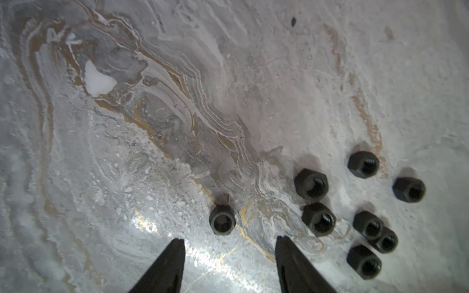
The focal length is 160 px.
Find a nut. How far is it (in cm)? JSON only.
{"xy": [318, 217], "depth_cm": 12.8}
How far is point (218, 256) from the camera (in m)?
0.130
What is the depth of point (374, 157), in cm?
12.3
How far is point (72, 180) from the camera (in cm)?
11.4
